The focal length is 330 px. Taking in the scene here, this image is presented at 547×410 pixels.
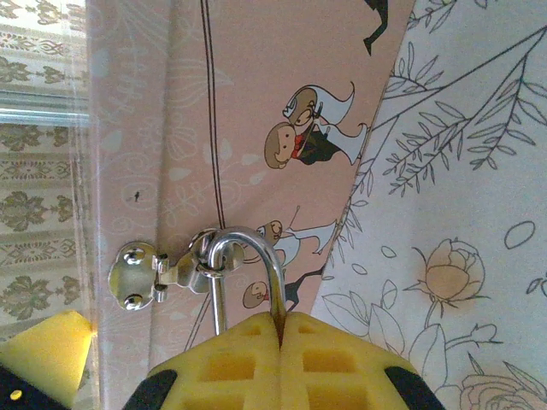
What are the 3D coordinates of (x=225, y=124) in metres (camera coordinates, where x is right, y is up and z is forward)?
(-0.013, 0.020, 0.085)

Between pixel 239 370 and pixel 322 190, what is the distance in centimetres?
6.5

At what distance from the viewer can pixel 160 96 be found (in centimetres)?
7.4

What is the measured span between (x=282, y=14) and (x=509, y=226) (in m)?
0.075

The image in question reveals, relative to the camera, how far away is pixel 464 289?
91 millimetres

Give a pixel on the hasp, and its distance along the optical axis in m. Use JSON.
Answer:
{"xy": [141, 277], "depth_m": 0.091}

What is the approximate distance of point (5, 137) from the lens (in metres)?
0.565

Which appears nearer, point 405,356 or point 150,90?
point 150,90

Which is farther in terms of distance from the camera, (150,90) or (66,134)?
(66,134)

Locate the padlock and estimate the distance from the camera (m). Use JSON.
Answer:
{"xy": [244, 233], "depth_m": 0.091}

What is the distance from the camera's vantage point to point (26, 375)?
11.5cm

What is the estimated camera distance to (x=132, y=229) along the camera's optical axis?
8.6cm

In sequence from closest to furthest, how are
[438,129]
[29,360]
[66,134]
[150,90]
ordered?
[150,90] → [438,129] → [29,360] → [66,134]

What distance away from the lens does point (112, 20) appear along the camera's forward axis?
63mm

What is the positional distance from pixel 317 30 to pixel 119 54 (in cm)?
4.8

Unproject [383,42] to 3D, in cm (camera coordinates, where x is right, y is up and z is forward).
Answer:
(3.2, 4.8, 9.8)

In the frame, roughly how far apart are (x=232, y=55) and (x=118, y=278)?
0.208 feet

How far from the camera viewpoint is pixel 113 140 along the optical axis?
73 mm

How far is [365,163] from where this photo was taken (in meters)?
0.118
